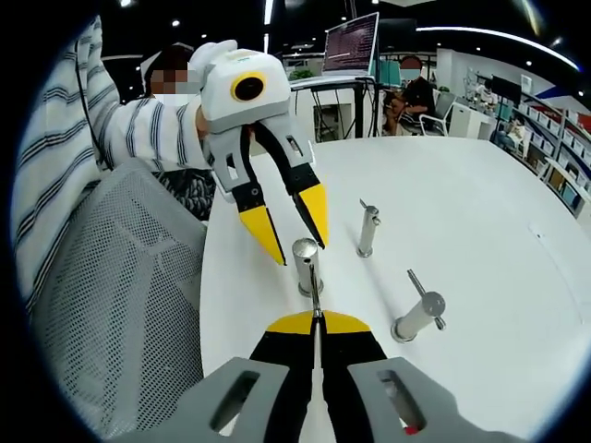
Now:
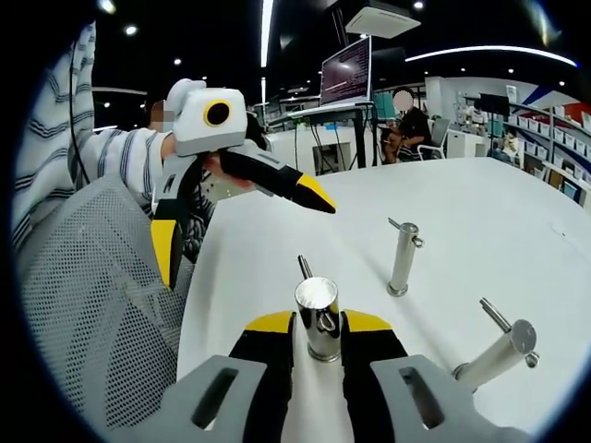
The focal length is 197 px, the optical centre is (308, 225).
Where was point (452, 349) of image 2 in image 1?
[397, 305]
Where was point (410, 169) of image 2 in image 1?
[405, 144]
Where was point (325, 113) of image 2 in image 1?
[325, 85]
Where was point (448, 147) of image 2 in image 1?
[452, 120]
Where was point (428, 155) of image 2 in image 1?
[429, 125]
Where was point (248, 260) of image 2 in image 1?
hidden
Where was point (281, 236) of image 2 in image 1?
[279, 201]
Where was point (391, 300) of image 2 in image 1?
[359, 260]
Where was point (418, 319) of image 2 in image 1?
[377, 277]
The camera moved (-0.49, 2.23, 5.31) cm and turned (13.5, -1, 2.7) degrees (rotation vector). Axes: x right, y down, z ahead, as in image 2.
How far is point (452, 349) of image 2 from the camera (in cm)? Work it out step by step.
In image 1: (397, 305)
Lens distortion: too large to triangulate
Depth ≈ 8.8 cm
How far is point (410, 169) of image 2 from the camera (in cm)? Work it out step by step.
In image 1: (405, 144)
Lens distortion: too large to triangulate
Depth ≈ 43.9 cm
